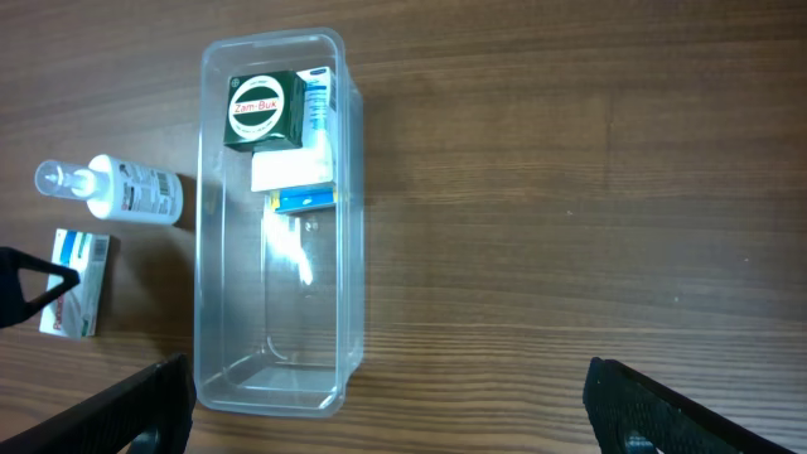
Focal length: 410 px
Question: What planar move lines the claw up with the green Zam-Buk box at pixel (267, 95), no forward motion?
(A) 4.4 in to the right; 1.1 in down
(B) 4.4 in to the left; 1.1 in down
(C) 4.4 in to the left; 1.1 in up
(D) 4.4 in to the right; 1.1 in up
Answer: C

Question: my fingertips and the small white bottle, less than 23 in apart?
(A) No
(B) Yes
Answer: B

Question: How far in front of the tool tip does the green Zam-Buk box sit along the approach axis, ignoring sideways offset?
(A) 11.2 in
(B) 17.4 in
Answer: A

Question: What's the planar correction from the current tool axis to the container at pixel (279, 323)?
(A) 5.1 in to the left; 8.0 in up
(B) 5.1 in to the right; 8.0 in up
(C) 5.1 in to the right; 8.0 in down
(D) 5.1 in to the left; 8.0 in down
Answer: D

